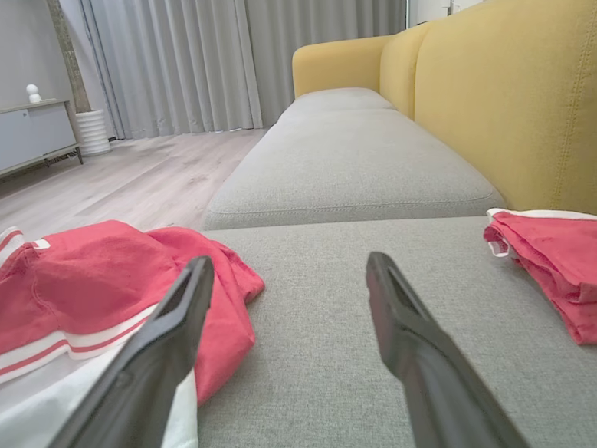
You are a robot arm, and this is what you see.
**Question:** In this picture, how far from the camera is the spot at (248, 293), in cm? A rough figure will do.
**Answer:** It's 31 centimetres away.

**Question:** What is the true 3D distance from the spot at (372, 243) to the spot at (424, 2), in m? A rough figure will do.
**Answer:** Close to 2.81 metres.

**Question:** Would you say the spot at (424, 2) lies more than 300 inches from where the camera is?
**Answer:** no

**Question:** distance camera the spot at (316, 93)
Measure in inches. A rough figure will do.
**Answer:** Approximately 99 inches.

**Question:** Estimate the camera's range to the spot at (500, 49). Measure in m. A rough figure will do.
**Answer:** Roughly 0.72 metres from the viewpoint.

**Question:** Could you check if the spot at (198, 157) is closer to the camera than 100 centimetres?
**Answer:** no

